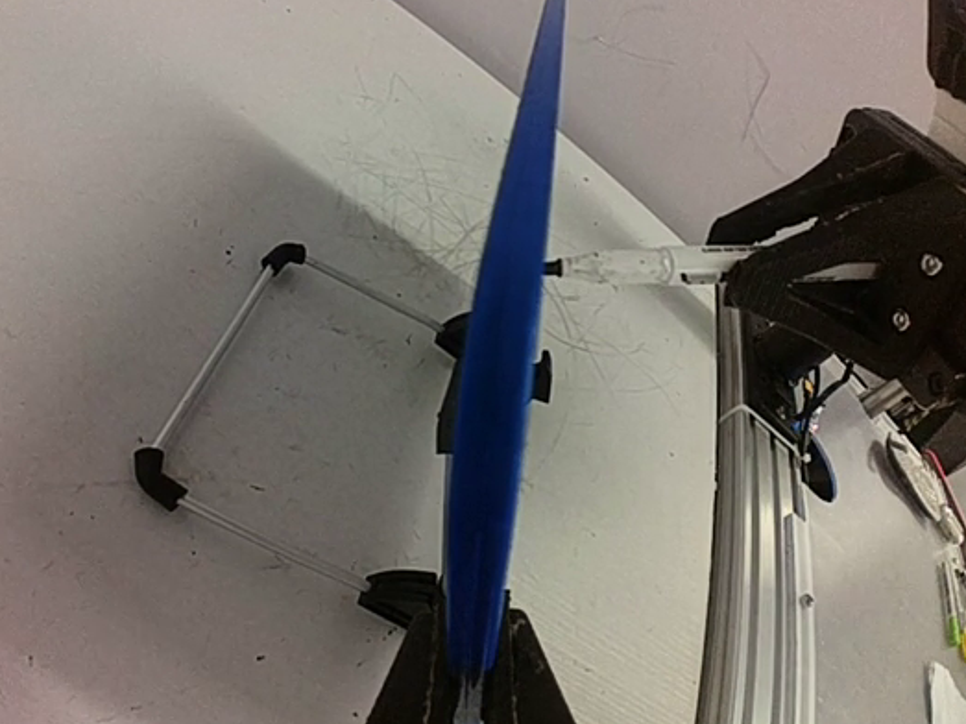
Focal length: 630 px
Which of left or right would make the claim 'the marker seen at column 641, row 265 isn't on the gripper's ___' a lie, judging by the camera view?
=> Right
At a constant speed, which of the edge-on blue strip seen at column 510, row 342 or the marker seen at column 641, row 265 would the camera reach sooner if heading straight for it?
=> The edge-on blue strip
